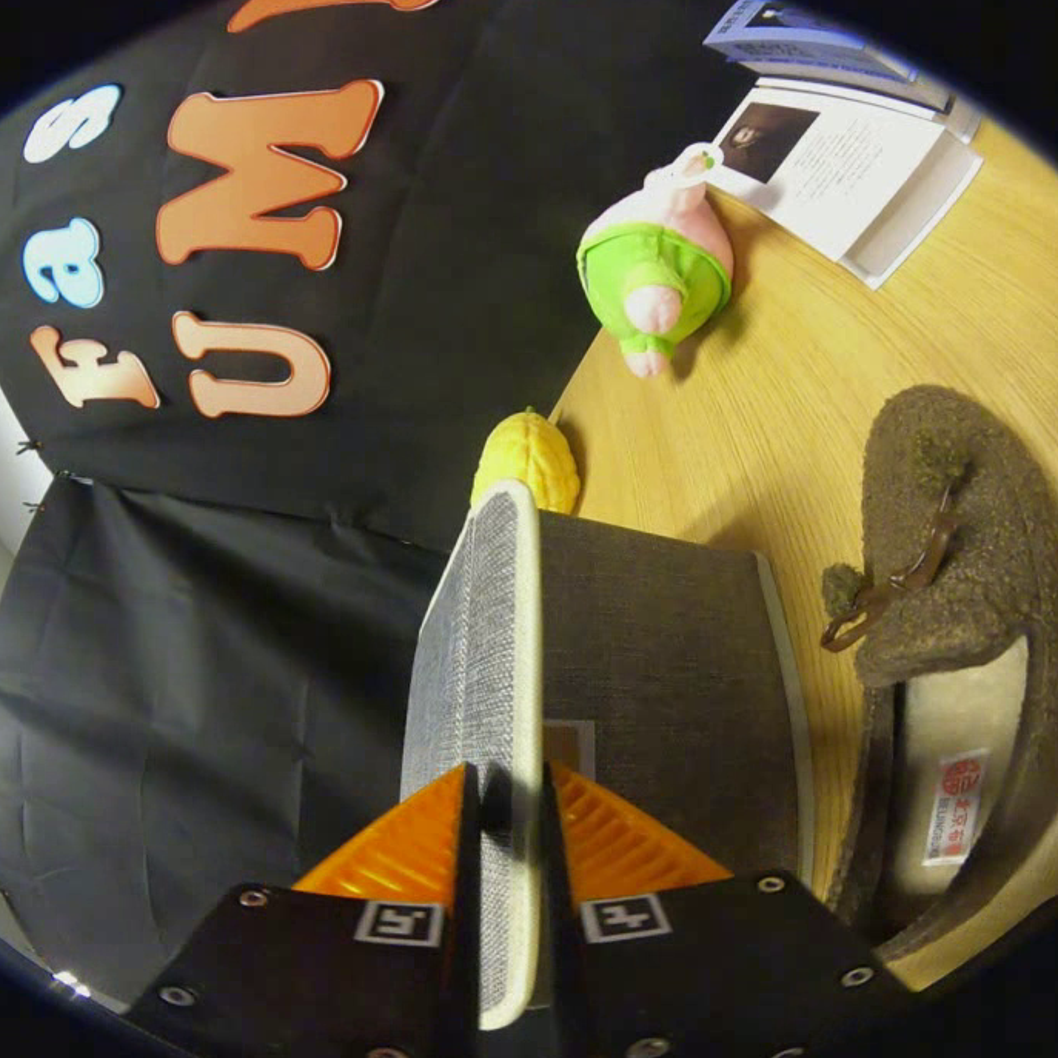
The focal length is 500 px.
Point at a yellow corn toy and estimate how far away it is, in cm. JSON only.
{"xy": [529, 461], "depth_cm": 54.2}
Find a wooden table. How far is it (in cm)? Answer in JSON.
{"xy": [812, 399], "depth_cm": 24.5}
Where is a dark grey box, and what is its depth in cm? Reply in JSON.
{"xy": [666, 676], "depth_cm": 20.3}
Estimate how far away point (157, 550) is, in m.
1.021
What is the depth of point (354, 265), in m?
0.577
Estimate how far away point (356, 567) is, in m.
1.107
